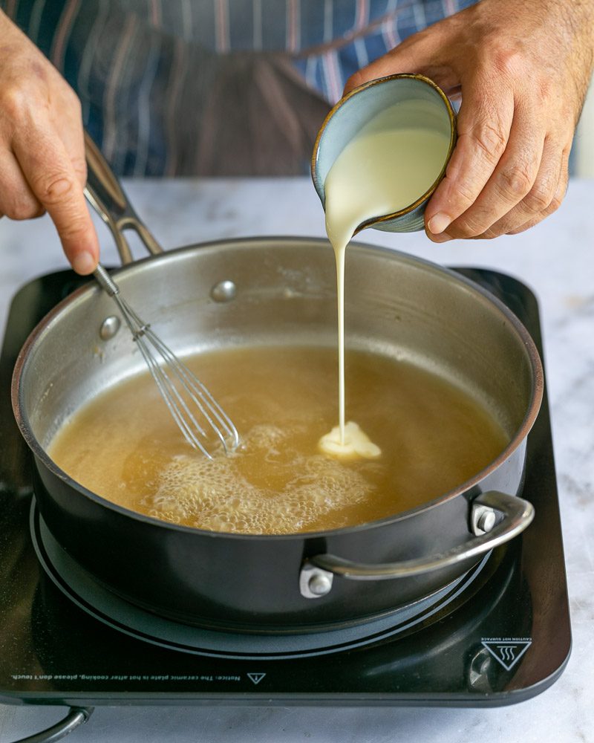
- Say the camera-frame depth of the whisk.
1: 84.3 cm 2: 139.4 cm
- 1
